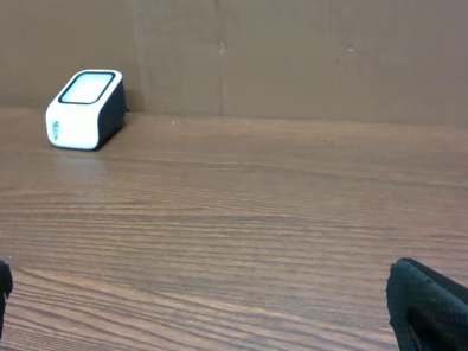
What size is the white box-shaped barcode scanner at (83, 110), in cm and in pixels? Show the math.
Actual size ~ 11.9 cm
Edge pixels: (47, 110), (126, 110)
Size in the image = 126 - 47 = 79 px
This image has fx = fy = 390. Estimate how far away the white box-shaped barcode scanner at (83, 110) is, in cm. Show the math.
Distance from the camera = focal length * actual size / size in the image = 390 * 11.9 / 79 = 58.7 cm
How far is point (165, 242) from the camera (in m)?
0.380
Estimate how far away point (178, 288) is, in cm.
32.6
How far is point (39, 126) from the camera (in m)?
0.671
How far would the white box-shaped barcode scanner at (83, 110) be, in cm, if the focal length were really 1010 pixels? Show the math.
Distance from the camera = focal length * actual size / size in the image = 1010 * 11.9 / 79 = 152.1 cm
